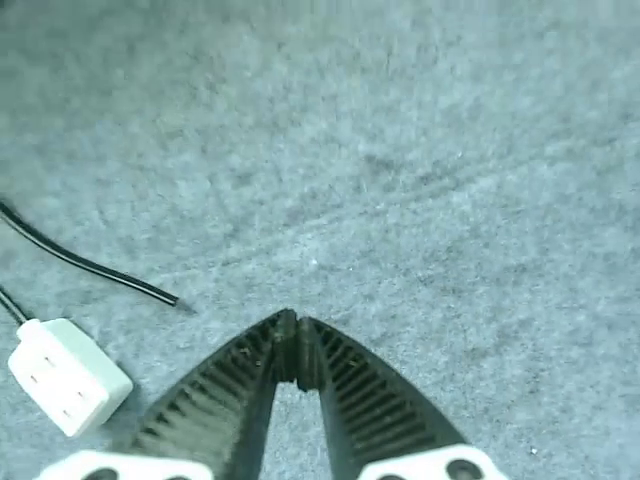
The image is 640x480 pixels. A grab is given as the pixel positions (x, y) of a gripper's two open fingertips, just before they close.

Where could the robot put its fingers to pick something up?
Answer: [[33, 411], [119, 315]]

